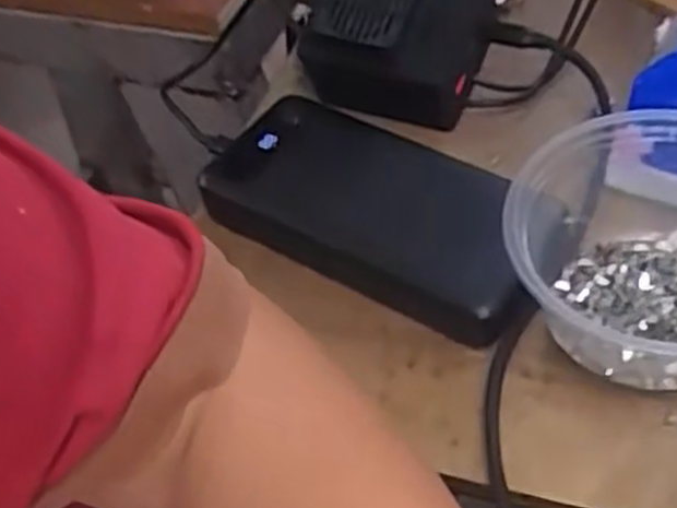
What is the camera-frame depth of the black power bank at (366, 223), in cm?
38.1
